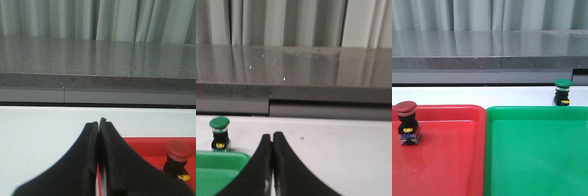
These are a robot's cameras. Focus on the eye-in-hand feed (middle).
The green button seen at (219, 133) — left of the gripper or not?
yes

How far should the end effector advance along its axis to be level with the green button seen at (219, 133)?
0.231 m

